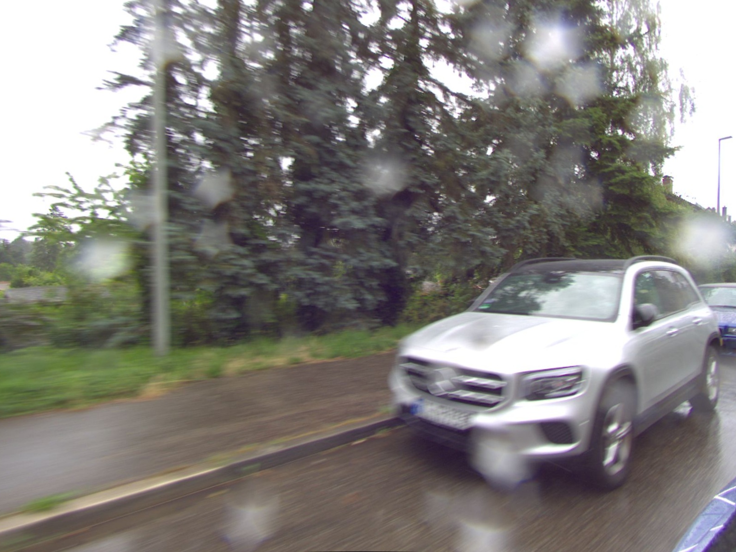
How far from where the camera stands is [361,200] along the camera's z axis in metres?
8.41

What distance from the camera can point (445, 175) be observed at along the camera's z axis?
9922 mm

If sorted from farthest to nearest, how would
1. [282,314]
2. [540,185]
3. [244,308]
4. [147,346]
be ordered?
[540,185] > [282,314] > [244,308] > [147,346]

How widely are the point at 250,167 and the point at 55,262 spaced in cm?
995

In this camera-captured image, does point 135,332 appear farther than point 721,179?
No

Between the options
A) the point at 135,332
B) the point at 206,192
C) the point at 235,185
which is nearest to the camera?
the point at 135,332

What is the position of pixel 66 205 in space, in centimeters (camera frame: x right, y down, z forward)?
(-981, -220, 1472)

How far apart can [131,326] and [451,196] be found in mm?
6493

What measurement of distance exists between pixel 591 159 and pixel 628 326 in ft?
39.2

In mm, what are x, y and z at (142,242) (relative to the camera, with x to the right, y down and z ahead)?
(-3122, -452, 6285)

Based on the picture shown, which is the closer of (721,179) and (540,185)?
(540,185)

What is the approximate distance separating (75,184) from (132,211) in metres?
9.86

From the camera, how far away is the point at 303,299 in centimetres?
787

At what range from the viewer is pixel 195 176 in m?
8.73

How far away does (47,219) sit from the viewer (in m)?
14.2

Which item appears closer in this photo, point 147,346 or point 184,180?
point 147,346

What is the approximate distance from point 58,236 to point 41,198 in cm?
134

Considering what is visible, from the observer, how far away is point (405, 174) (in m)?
9.54

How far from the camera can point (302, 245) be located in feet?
30.6

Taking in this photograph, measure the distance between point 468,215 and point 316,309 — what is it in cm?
365

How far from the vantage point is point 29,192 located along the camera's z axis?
47.0 ft

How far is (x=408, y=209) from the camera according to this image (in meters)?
9.36

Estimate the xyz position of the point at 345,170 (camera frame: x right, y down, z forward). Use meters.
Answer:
(-0.42, -1.90, 8.51)
